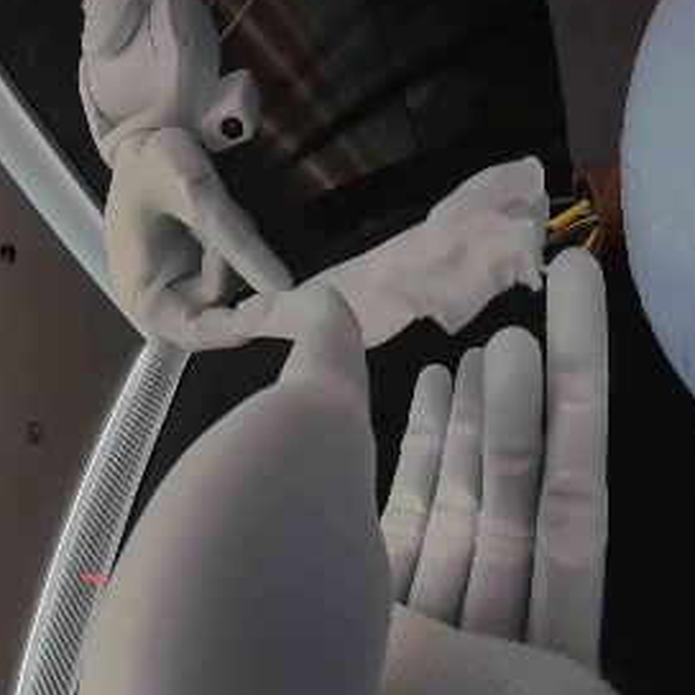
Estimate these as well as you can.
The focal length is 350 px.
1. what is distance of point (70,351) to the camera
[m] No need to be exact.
About 1.01 m
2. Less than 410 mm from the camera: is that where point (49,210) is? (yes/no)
No
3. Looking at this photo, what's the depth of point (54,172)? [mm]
About 1006 mm
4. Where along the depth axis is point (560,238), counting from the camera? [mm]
About 371 mm
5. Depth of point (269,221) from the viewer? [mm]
About 1314 mm
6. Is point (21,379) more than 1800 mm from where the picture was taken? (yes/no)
No
